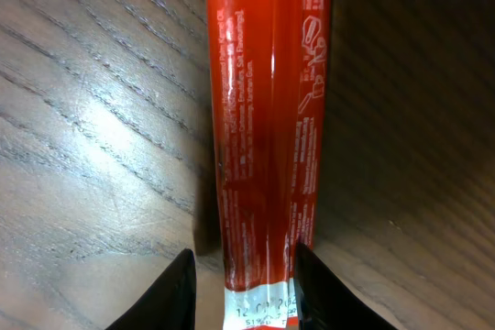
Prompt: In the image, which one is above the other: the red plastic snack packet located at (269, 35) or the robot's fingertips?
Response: the red plastic snack packet located at (269, 35)

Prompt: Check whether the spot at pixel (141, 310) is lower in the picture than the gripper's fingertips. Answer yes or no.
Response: yes

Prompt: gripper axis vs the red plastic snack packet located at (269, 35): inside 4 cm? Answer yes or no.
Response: no

